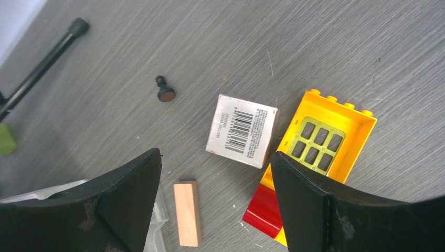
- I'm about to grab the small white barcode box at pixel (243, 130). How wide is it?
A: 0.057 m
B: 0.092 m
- A
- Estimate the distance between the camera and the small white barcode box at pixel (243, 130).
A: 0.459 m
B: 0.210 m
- B
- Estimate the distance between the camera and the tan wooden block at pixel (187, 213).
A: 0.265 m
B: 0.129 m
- A
